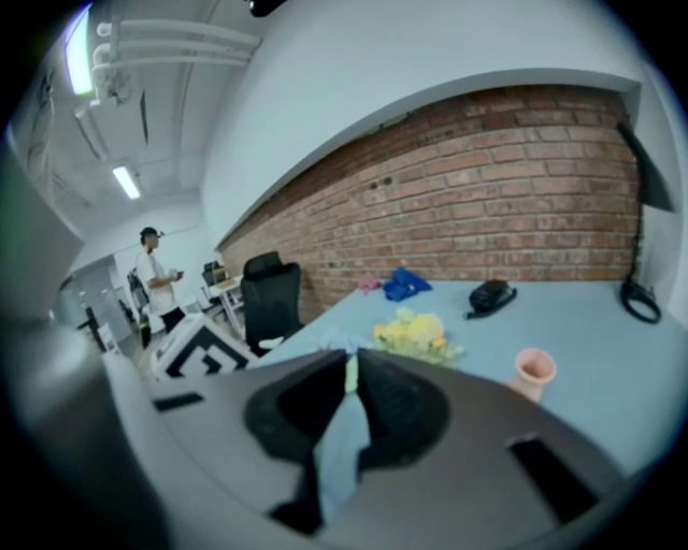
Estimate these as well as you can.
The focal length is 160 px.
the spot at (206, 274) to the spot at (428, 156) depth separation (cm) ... 209.0
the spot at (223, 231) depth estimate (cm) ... 200.6
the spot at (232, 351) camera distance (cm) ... 10.8
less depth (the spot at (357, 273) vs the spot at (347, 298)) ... spot at (347, 298)
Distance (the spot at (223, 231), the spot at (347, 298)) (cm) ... 236.7
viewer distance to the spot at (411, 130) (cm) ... 47.8
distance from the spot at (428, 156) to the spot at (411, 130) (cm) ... 12.7
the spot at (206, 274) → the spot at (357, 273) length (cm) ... 326.9
